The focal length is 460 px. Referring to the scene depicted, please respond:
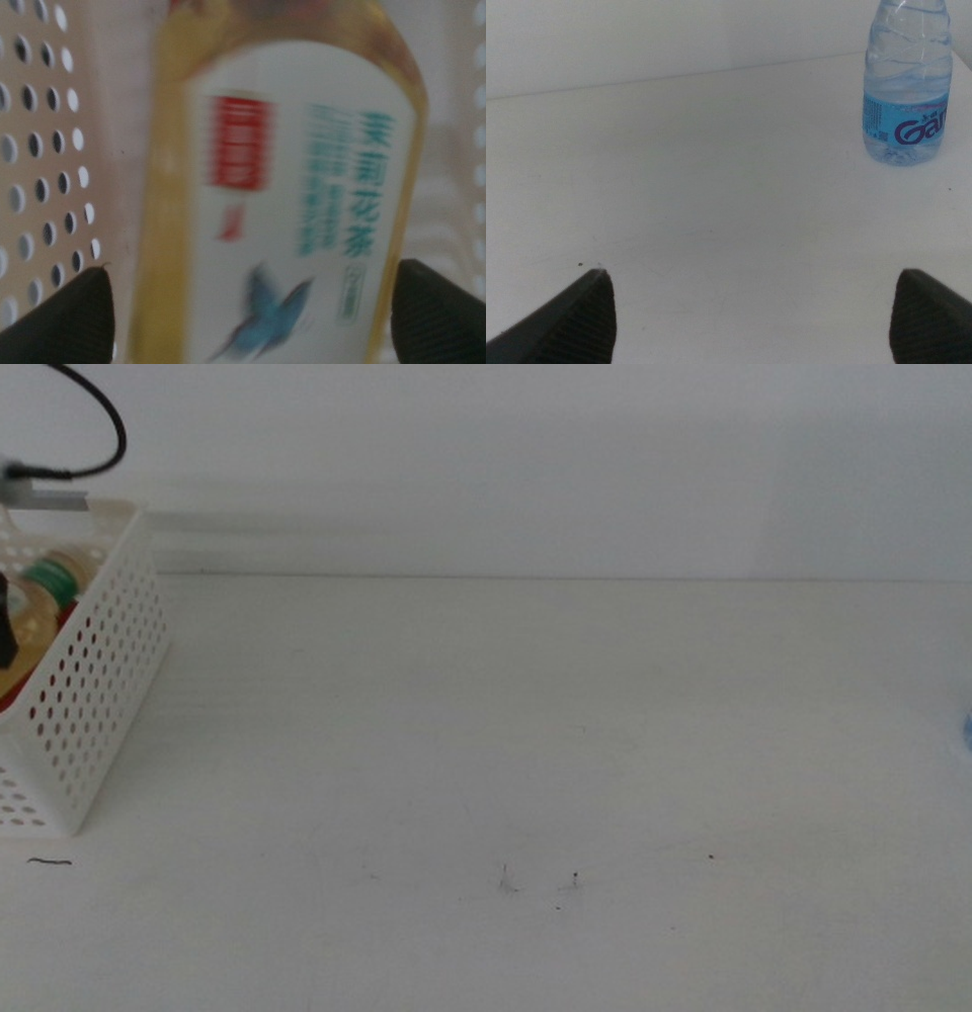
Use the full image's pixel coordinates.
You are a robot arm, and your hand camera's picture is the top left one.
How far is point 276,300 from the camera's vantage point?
0.122 meters

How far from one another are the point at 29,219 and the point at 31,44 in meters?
0.062

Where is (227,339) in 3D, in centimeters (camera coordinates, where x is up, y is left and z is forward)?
(-4.2, 0.4, 12.3)

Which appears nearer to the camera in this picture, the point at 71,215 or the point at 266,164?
the point at 266,164

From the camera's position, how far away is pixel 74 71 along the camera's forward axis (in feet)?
0.626

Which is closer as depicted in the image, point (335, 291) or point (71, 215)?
point (335, 291)

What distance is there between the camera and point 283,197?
119 millimetres

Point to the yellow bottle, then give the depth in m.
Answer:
[281, 192], 0.118 m

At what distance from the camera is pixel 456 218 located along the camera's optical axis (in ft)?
0.678

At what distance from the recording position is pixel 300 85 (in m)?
0.115

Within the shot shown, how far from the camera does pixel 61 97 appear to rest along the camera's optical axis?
18.0 centimetres

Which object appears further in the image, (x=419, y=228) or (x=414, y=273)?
(x=419, y=228)

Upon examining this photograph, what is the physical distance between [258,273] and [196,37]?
6.4 cm

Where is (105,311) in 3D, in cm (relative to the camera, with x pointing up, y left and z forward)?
(-3.3, 3.5, 11.5)

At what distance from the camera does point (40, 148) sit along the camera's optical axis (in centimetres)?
16.3

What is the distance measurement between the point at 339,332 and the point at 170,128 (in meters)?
0.071

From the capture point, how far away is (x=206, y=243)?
4.74 inches

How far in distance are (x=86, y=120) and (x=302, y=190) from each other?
0.117 metres
